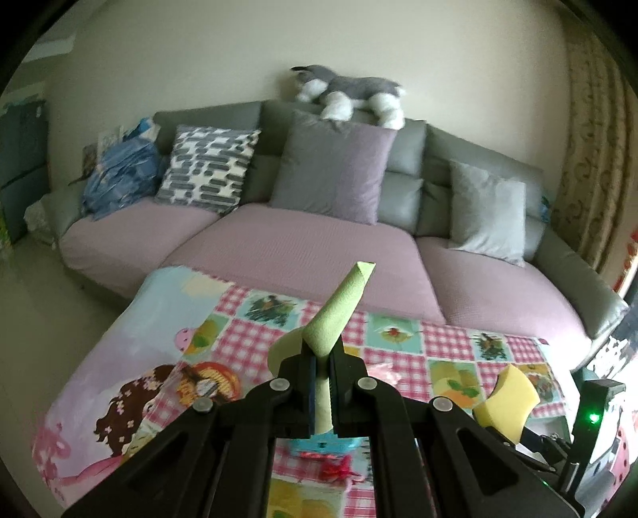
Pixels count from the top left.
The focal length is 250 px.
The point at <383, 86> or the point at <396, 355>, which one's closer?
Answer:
point at <396, 355>
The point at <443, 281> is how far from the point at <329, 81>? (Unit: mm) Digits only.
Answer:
1037
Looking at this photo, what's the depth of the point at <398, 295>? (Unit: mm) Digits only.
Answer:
577
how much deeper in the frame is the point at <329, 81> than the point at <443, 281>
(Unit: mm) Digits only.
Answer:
229
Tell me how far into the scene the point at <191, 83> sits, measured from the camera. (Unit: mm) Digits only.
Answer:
1033
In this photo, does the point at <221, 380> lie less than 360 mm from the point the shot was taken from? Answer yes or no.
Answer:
Yes.
